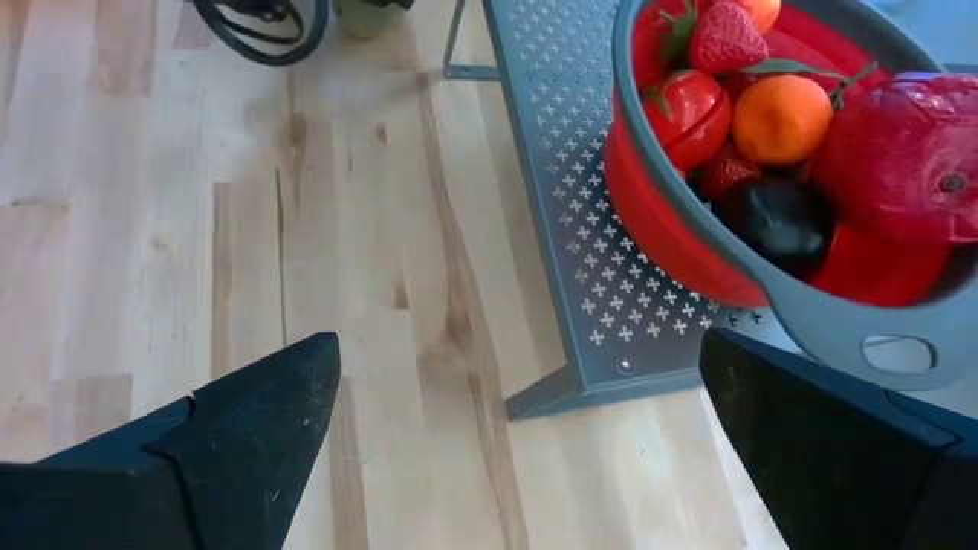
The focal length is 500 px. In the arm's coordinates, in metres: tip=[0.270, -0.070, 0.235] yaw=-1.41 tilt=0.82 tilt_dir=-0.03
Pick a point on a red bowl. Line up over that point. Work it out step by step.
Red bowl: at (877, 272)
Spot straight below the gripper: (430, 455)
Error right in the image ≈ 0.179 m
Error up in the image ≈ 0.063 m
Image right, in the arm's axes = (cos(yaw), sin(yaw)) = (cos(-1.41), sin(-1.41)) = (0.160, -0.987)
Image up, in the arm's axes = (-sin(yaw), cos(yaw)) = (0.987, 0.160)
Move = error right × image right + error up × image up = 0.179 × (0.160, -0.987) + 0.063 × (0.987, 0.160) = (0.091, -0.167) m
New position = tip + move = (0.270, -0.070) + (0.091, -0.167) = (0.361, -0.237) m
Length of the move = √(0.091² + (-0.167)²) = 0.190 m
Lined up before moving (within 0.02 m)? 0.190 ≥ 0.02, so no
